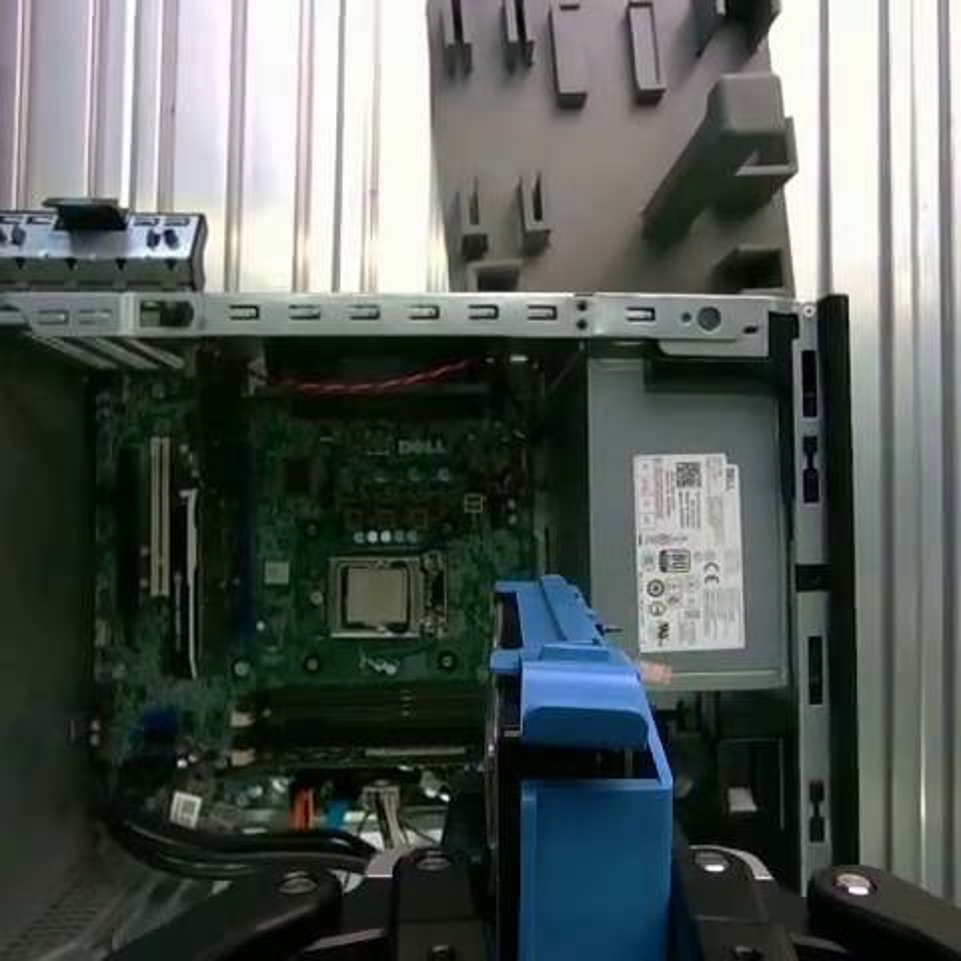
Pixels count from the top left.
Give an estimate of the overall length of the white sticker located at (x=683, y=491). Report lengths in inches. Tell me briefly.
Estimated 3.0 inches.
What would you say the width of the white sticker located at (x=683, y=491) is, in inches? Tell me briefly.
Approximately 1.6 inches.
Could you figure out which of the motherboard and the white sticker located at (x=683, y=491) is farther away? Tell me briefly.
the motherboard
